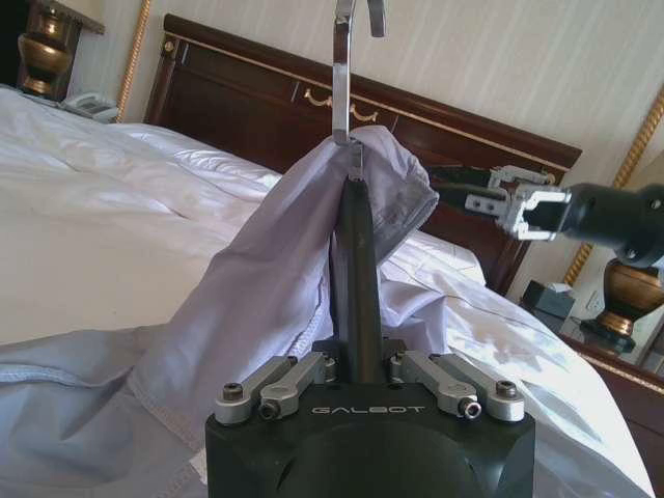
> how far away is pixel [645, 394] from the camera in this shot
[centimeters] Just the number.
118.1
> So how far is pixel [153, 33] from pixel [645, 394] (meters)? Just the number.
2.552
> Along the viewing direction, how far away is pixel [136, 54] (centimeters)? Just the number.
210.9
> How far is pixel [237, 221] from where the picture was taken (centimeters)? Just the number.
85.6
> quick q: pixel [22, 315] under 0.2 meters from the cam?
No.
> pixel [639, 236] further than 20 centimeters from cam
Yes.
